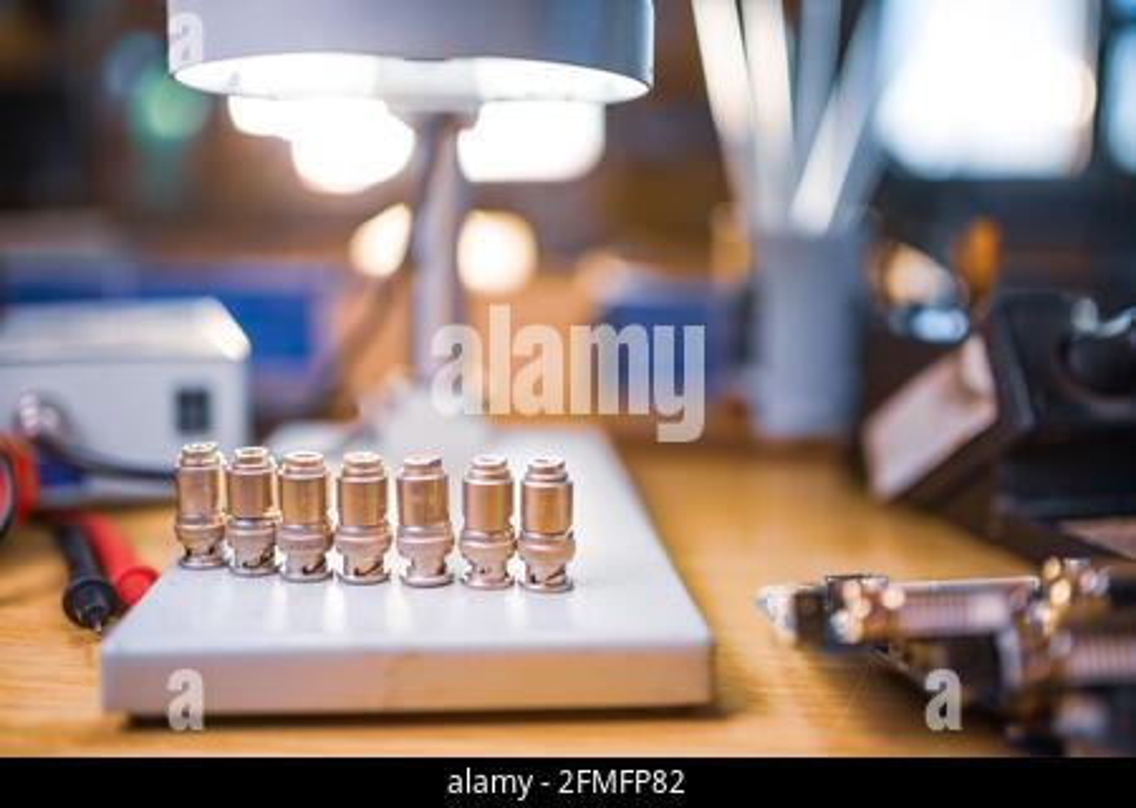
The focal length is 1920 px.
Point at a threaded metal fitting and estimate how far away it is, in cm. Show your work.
Pixel: (488, 523)
Edges: (488, 455), (488, 587)
Span in the image = 587 - 455 = 132 px
Actual span ~ 2.9 cm
Depth = focal length * actual span / span in the image = 1920 * 2.9 / 132 = 42.2 cm
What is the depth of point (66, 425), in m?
0.573
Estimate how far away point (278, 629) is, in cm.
40.0
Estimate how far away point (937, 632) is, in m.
0.382
